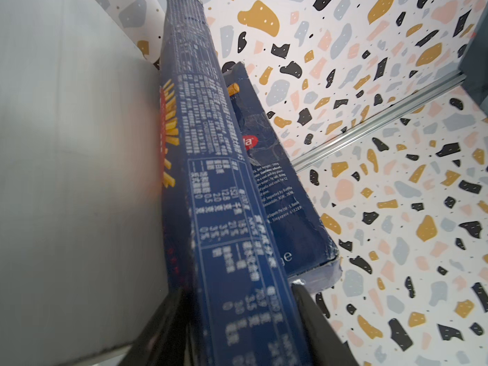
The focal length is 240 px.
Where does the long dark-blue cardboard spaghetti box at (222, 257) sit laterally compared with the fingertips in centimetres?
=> 0.5 cm left.
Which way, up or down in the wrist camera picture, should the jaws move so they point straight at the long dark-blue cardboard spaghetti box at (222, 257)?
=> Up.
